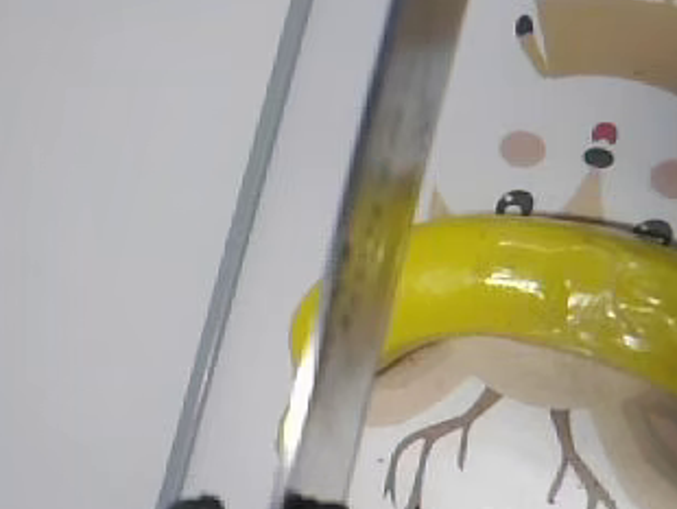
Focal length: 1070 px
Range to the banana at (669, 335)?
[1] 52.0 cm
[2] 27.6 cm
2
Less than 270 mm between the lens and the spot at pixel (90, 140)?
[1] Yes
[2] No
2
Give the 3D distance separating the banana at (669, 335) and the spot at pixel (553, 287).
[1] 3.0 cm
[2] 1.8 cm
1
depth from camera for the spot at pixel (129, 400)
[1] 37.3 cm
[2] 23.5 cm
1
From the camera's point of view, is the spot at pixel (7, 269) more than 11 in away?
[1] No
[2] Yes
2
